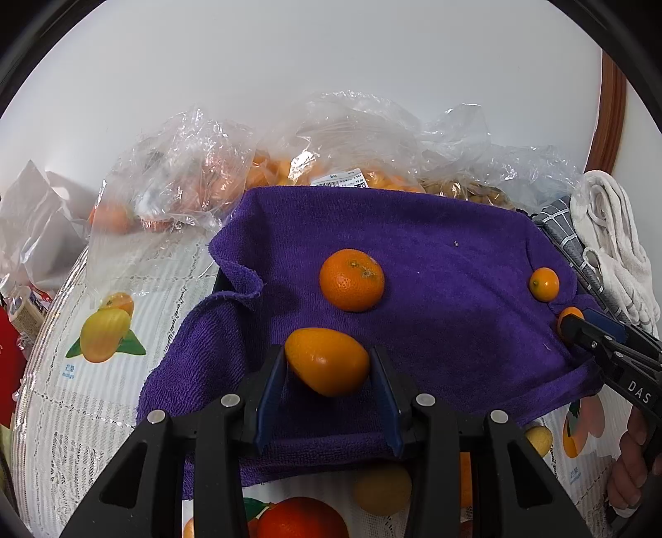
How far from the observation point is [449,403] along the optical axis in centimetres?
12.3

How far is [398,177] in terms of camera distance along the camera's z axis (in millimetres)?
266

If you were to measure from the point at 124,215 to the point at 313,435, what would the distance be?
27.1cm

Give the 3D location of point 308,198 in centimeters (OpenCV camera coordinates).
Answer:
(-1.7, -7.9, 21.6)

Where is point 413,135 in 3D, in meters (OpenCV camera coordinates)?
(0.105, -0.183, 0.256)

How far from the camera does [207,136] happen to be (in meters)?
0.212

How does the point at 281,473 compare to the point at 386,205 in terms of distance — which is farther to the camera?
the point at 386,205

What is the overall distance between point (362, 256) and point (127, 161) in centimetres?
26.8

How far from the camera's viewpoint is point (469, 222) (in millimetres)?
238

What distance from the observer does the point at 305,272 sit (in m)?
0.187

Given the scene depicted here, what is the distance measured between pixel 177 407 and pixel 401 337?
130 millimetres

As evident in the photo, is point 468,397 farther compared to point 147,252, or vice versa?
point 147,252

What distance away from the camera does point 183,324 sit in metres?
0.108

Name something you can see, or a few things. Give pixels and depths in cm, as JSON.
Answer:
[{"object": "oval kumquat", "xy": [327, 360], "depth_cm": 10.6}, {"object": "mandarin", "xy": [352, 279], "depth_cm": 14.8}, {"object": "purple towel", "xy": [435, 232], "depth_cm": 23.7}]

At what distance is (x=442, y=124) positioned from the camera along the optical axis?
0.796 ft

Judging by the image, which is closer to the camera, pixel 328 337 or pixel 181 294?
pixel 328 337

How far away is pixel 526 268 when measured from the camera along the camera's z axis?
0.709ft

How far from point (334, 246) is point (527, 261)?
22.7 cm
